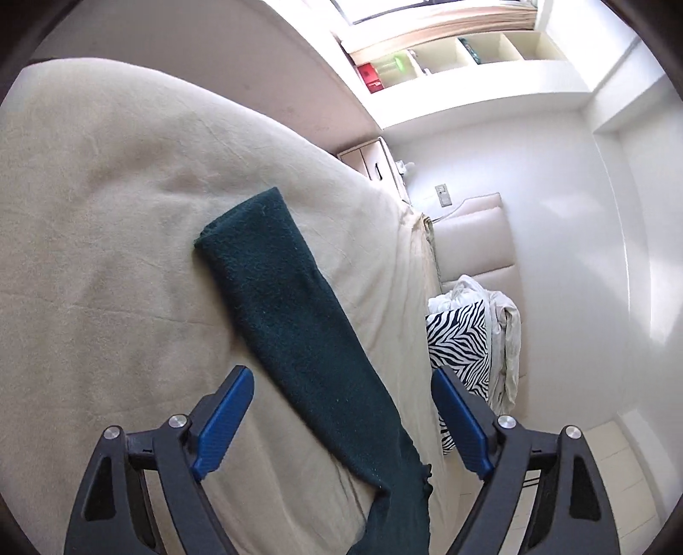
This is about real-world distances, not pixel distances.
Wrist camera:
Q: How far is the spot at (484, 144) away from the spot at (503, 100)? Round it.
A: approx. 45 centimeters
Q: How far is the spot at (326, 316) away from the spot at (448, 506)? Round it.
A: approx. 124 centimeters
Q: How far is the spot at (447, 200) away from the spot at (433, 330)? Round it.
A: approx. 137 centimeters
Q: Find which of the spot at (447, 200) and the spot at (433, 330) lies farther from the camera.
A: the spot at (447, 200)
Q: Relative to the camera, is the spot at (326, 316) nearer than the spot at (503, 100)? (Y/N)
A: Y
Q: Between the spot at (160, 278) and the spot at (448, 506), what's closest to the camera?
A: the spot at (160, 278)
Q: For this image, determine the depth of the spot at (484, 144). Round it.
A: approx. 162 centimeters
